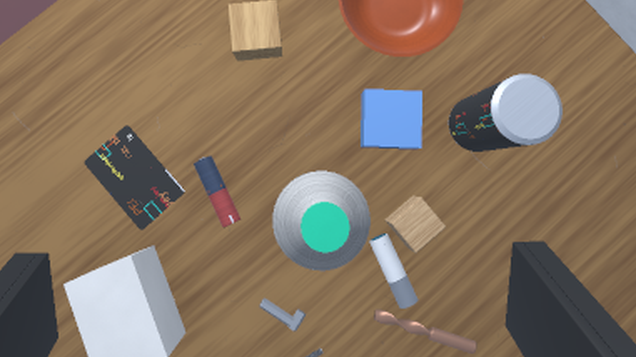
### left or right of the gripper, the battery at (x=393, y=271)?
right

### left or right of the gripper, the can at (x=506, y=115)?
right

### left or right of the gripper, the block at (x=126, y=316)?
left

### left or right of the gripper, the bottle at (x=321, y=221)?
right

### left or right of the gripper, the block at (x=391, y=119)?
right

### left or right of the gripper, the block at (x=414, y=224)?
right

